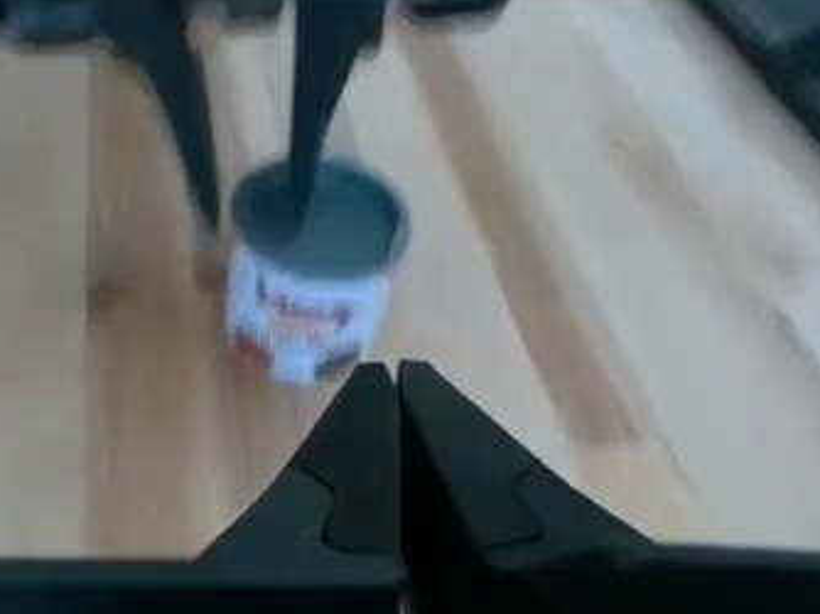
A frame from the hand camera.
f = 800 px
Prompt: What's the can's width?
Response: 0.058m

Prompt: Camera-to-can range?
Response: 0.268m

